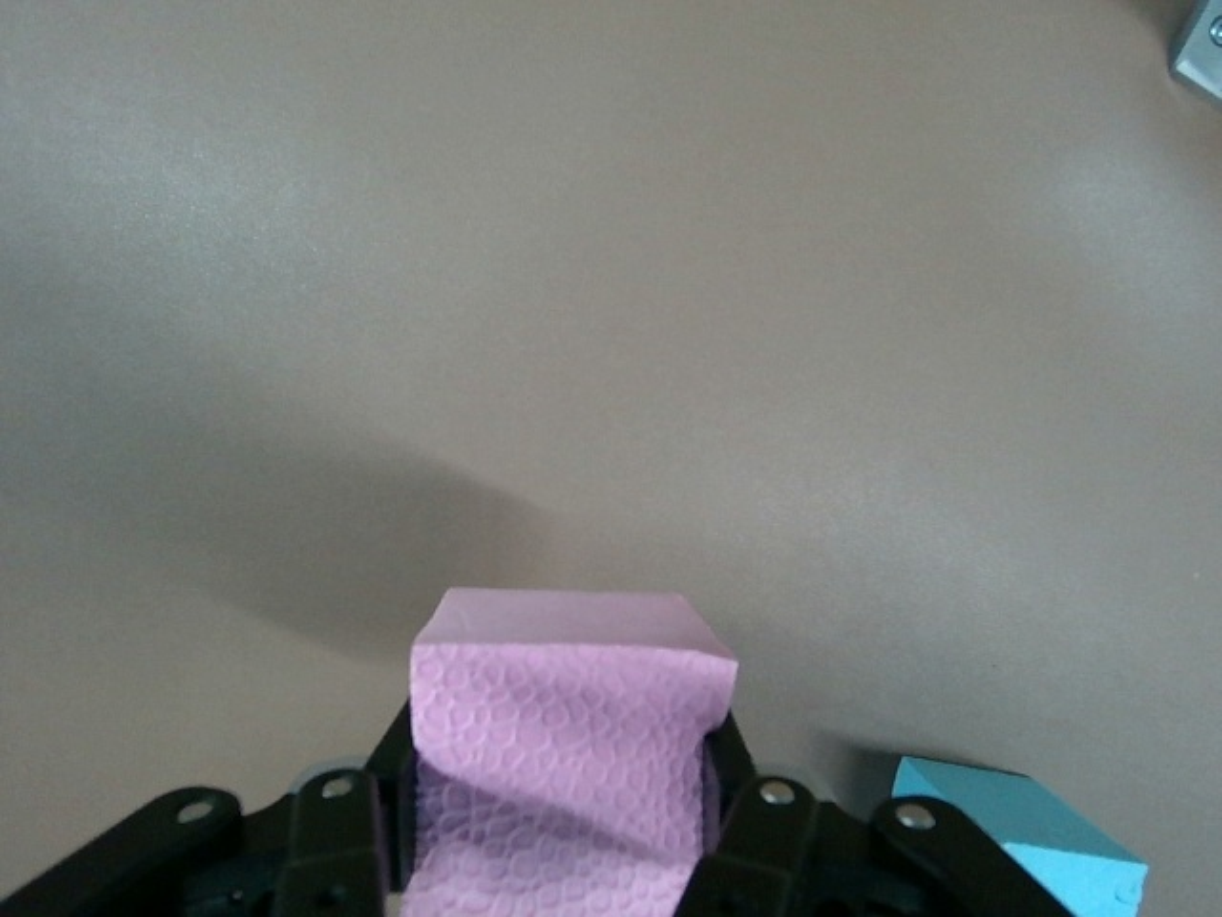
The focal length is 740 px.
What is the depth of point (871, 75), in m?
0.275
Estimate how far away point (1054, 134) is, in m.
0.283
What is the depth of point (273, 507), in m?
0.266
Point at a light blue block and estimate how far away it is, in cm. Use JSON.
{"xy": [1072, 858], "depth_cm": 24.0}
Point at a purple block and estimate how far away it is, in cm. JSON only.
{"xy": [566, 707], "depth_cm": 12.6}
